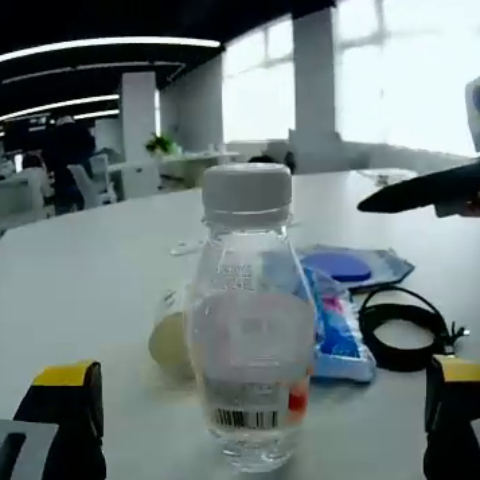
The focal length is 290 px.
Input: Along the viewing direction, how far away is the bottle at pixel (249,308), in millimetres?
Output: 93 millimetres.
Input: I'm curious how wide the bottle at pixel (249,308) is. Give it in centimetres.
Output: 4.8 centimetres.
